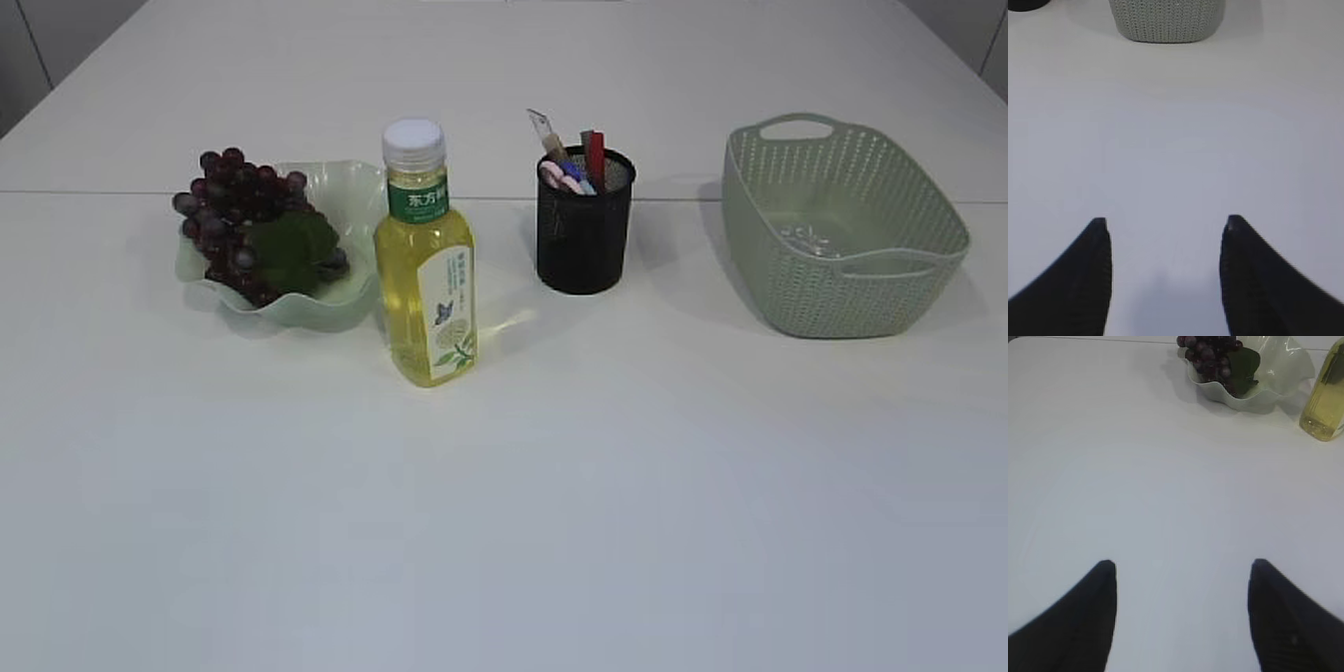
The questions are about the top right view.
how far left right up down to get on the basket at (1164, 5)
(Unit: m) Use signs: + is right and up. (+0.008, +0.033)
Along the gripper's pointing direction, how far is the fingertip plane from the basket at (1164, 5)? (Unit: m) 0.384
